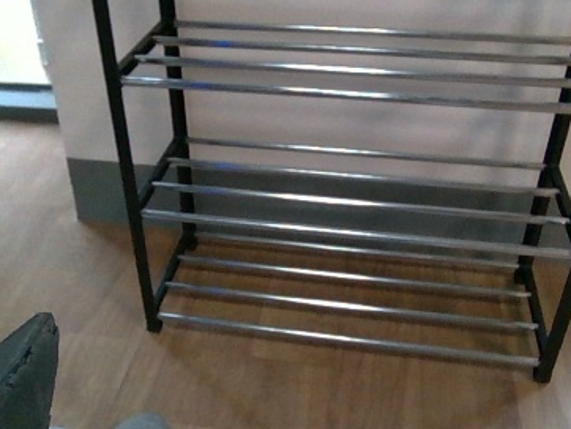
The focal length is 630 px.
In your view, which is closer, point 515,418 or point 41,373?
point 41,373

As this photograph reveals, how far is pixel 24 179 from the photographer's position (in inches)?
45.49

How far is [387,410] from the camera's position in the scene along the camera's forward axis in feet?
2.406

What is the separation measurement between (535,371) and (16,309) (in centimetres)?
67.9

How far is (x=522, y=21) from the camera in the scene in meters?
0.709

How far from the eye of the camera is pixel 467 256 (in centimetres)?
91.4

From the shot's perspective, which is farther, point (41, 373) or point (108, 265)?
point (108, 265)

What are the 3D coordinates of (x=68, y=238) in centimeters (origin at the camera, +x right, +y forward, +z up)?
(-34.8, 99.7, -3.9)

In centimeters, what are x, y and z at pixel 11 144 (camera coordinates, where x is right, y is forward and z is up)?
(-56.3, 126.9, 14.5)

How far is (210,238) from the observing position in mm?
975

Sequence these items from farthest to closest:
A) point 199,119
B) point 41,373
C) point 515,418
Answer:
1. point 199,119
2. point 515,418
3. point 41,373

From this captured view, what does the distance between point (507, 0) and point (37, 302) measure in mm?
719

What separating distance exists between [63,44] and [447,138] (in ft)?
1.798

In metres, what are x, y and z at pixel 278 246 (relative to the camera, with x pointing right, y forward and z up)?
(-0.011, 0.962, -0.049)

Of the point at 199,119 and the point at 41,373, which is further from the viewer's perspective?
the point at 199,119

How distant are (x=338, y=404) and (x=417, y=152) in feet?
1.167

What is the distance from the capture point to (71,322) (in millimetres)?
841

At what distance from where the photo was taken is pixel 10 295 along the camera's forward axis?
88.3cm

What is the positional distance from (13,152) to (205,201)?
0.511 meters

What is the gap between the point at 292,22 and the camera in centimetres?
75.5

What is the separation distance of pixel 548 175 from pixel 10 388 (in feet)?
2.685

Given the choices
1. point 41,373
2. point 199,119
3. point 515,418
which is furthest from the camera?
point 199,119

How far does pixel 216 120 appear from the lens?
893 millimetres
